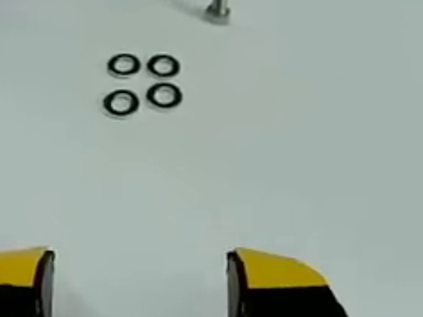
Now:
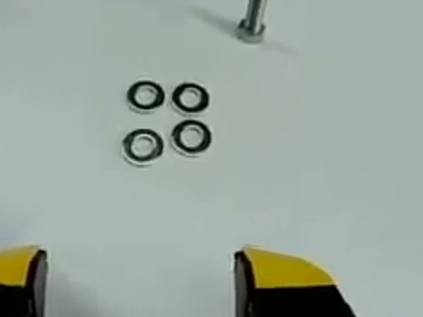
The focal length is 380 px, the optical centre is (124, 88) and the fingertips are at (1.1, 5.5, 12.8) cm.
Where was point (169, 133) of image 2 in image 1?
[144, 93]
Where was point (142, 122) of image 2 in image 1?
[120, 85]
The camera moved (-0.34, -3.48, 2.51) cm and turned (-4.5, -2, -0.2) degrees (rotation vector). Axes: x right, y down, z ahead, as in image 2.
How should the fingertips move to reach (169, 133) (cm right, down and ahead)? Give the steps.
Match in image 1: (144, 93)
Lens distortion: small
With the camera's turn undone = (144, 93) rotated by (4.5, 2, 0.2) degrees = (157, 63)
Parallax in y = 63 − 133 = -70 px
Pixels from centre = 63 − 88 = -25 px
Depth = (focal length × move down − pixels from centre × move ahead) ÷ parallax = (380 × (-3.48) − (-25) × 2.51) ÷ (-70) = (-1322.4 − (-62.75)) ÷ (-70) = -1259.65 ÷ (-70) = 18.0 cm
Right of the camera = (x − centre x) × depth ÷ focal length = (169 − 124) × 18.0 ÷ 380 = 2.1 cm
Down from the camera = (y − centre y) × depth ÷ focal length = (133 − 88) × 18.0 ÷ 380 = 2.1 cm
From the fingertips = (right, down, depth) − fingertips = (2.1, 2.1, 18.0) − (1.1, 5.5, 12.8) = (1.0, -3.4, 5.2) cm
Would closing now pinch that exact spot? no
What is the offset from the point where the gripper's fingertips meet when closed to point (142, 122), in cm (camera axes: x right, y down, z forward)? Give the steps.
Match in image 1: (120, 85)
Lens distortion: small
With the camera's turn undone = (120, 85) rotated by (4.5, 2, 0.2) degrees = (133, 55)
Parallax in y = 55 − 122 = -67 px
Pixels from centre = 55 − 88 = -33 px
Depth = (focal length × move down − pixels from centre × move ahead) ÷ parallax = (380 × (-3.48) − (-33) × 2.51) ÷ (-67) = (-1322.4 − (-82.83)) ÷ (-67) = -1239.57 ÷ (-67) = 18.5 cm
Right of the camera = (x − centre x) × depth ÷ focal length = (142 − 124) × 18.5 ÷ 380 = 0.9 cm
Down from the camera = (y − centre y) × depth ÷ focal length = (122 − 88) × 18.5 ÷ 380 = 1.7 cm
From the fingertips = (right, down, depth) − fingertips = (0.9, 1.7, 18.5) − (1.1, 5.5, 12.8) = (-0.2, -3.8, 5.7) cm
Would closing now pinch that exact spot? no
